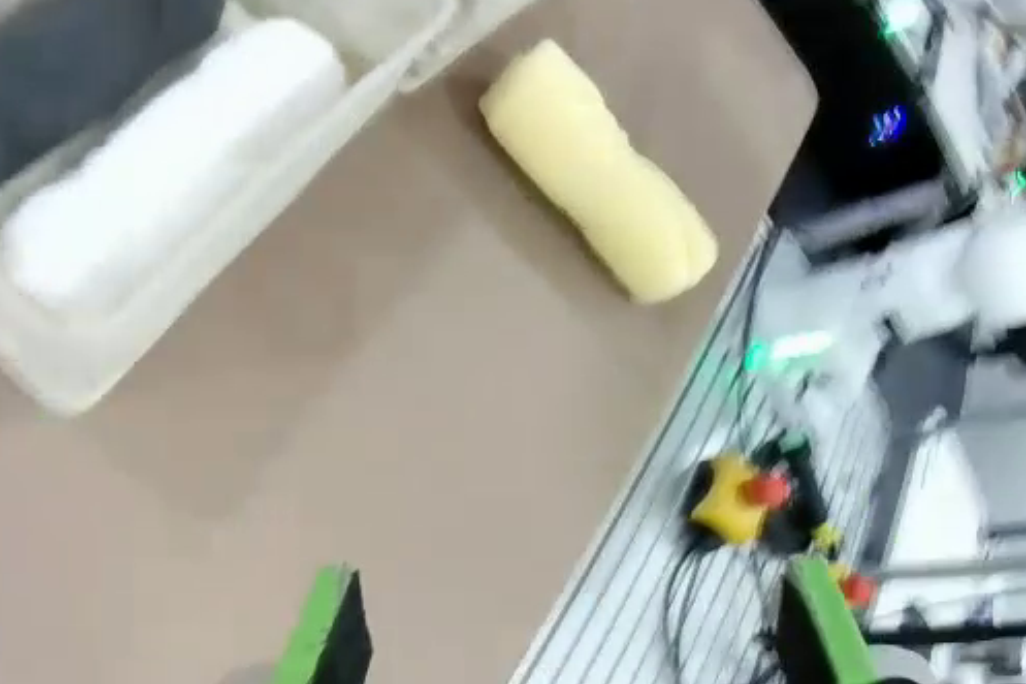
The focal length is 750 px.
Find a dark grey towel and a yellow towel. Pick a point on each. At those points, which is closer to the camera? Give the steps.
Dark grey towel: at (65, 60), depth ≈ 28.1 cm
Yellow towel: at (548, 114), depth ≈ 49.8 cm
Comparison: 28.1 < 49.8
Closer to the camera: dark grey towel
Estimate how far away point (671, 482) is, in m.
0.819
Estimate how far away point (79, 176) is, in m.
0.282
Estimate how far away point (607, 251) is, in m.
0.566
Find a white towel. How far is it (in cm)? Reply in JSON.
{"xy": [89, 236], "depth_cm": 27.4}
